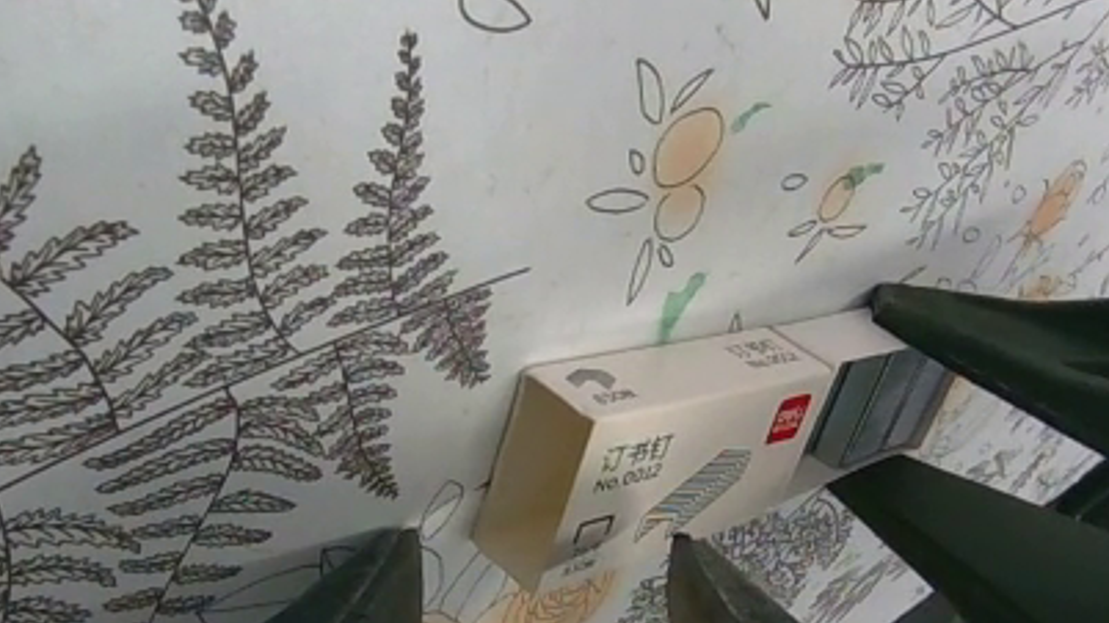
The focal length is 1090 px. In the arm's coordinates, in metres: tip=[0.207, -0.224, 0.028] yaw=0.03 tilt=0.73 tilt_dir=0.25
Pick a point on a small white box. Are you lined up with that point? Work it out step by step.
Small white box: pixel (616, 478)
Going straight down, the gripper lands at: (529, 545)
Offset right in the picture ~ 0.013 m
Offset up in the picture ~ 0.008 m
Picture right, in the arm's axes = (cos(yaw), sin(yaw)) = (cos(0.03), sin(0.03)) = (1.000, 0.030)
Picture up, in the arm's axes = (-sin(yaw), cos(yaw)) = (-0.030, 1.000)
Move = offset right * picture right + offset up * picture up = 0.013 * (1.000, 0.030) + 0.008 * (-0.030, 1.000) = (0.013, 0.008) m
New position = tip + move = (0.207, -0.224) + (0.013, 0.008) = (0.220, -0.216) m
Length of the move = sqrt(0.013**2 + 0.008**2) = 0.015 m
Lined up (within 0.02 m)? 0.015 < 0.02, so yes
